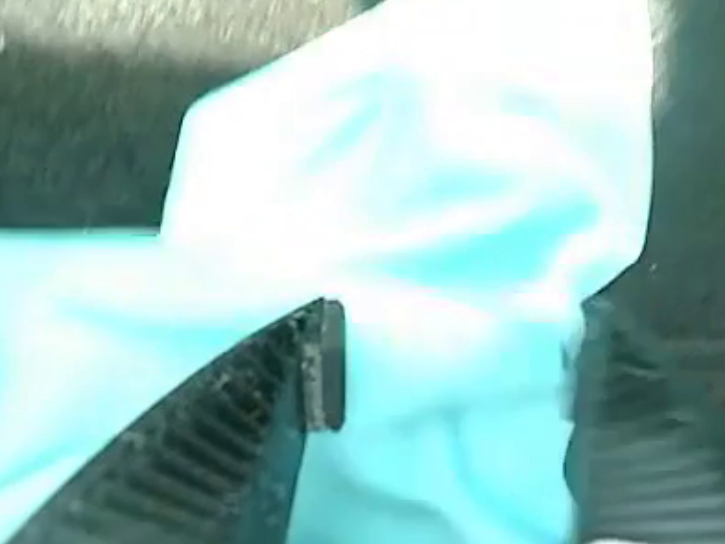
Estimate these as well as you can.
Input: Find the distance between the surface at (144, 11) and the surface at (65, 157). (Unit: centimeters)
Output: 3.6 centimeters
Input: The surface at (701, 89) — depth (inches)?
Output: 7.2 inches
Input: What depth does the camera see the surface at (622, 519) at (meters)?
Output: 0.089 meters
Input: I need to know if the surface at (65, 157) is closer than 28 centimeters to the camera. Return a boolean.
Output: true
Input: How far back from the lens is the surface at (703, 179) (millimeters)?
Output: 189 millimeters
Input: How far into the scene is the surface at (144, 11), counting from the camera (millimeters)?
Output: 173 millimeters
